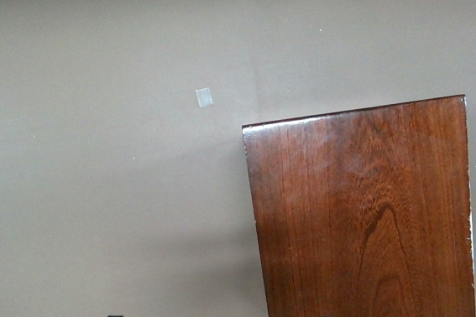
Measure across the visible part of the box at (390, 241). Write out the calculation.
True size ≈ 25.3 cm
Edge pixels: (261, 260), (470, 230)
Size in the image = √((470 − 261)² + (260 − 230)²) = 211 px
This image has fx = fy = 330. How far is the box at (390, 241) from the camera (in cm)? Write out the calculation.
Distance from the camera = focal length × true size ÷ size in the image = 330 × 25.3 ÷ 211 = 39.6 cm
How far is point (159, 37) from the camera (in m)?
0.550
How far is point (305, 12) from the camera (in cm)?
54.3
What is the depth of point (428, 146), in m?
0.372
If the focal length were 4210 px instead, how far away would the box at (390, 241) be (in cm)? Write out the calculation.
Distance from the camera = focal length × true size ÷ size in the image = 4210 × 25.3 ÷ 211 = 504.8 cm
